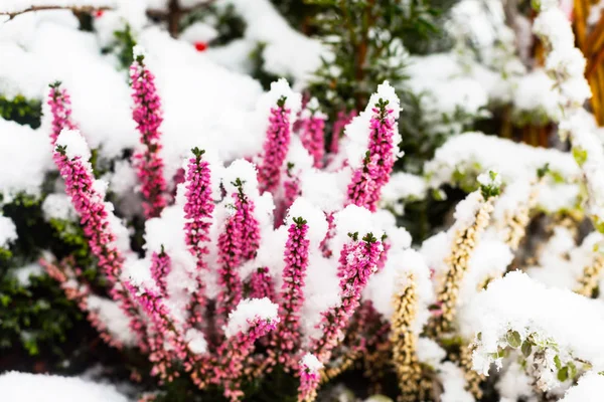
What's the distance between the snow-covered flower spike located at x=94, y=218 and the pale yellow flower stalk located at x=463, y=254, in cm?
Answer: ~18.5 cm
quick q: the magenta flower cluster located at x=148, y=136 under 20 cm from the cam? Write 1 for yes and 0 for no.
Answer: 0
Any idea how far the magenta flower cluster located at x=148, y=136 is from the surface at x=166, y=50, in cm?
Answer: ~13.1 cm
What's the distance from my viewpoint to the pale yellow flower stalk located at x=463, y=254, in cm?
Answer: ~40.7 cm
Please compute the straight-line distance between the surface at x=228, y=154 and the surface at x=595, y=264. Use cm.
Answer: ~21.9 cm
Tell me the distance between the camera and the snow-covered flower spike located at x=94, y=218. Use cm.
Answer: ~38.6 cm
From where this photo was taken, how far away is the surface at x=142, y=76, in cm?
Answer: ~39.4 cm
